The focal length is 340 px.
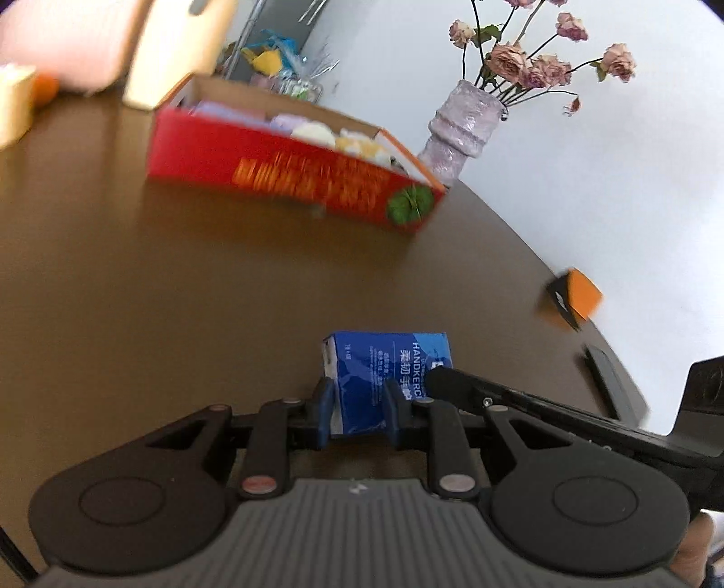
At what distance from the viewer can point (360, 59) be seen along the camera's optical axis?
1.50 metres

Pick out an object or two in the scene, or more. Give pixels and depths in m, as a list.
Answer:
- brown worktop (180,293): 0.188 m
- red box (289,176): 0.306 m

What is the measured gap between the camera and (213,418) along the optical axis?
0.09 metres

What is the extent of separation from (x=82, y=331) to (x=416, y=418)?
0.17m

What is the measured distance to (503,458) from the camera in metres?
0.07

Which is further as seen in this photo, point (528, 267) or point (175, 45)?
point (528, 267)

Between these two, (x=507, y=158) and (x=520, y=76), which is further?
(x=507, y=158)

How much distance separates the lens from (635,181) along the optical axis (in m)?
0.50

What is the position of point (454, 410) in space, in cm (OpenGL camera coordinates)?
(2.8, -3.2, -9.5)

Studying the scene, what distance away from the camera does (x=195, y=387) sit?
6.00 inches

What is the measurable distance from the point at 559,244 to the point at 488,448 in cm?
74.0

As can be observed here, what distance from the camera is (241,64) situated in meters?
2.21

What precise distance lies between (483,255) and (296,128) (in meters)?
0.33

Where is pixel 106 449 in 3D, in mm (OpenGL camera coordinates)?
(-111, -64, -106)

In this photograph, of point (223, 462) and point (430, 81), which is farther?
point (430, 81)

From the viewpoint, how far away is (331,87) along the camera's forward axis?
1.74m

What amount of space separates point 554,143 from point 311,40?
2.51 meters

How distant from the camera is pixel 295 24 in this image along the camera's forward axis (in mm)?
2108
